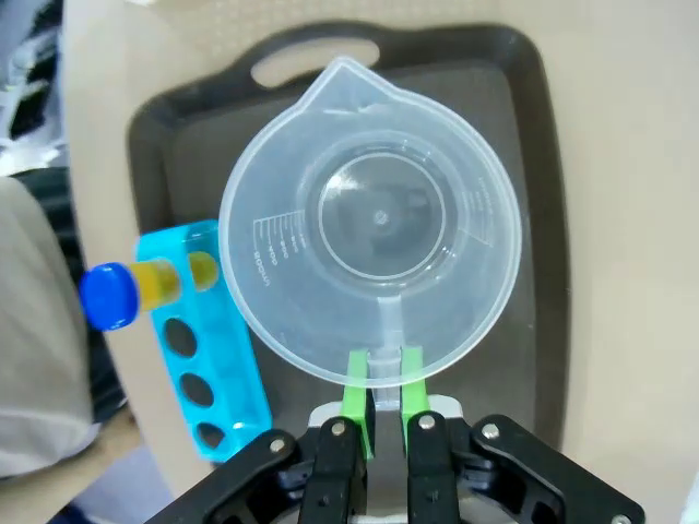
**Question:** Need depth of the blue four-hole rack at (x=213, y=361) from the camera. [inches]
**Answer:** 9.4 in

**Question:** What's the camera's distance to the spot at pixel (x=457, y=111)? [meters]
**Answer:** 0.242 m

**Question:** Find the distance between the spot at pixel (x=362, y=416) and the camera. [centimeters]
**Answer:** 11.2 cm

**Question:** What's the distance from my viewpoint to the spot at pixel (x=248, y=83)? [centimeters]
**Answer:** 24.4 cm

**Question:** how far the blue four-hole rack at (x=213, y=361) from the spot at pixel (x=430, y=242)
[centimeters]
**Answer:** 15.4 cm

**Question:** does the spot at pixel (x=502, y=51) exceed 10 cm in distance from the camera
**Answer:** yes

